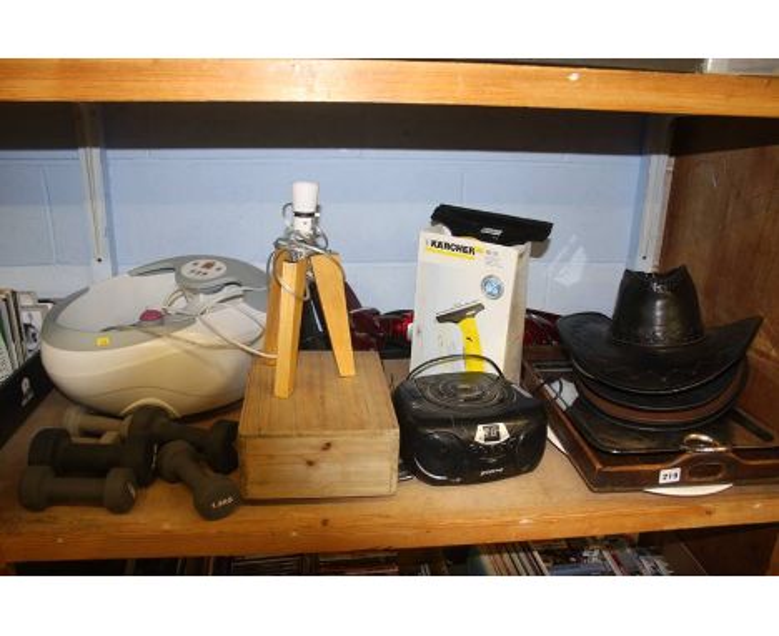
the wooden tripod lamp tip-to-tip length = 0.34 m
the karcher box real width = 0.20 m
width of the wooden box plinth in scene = 0.24 m
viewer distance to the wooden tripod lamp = 1.35 m
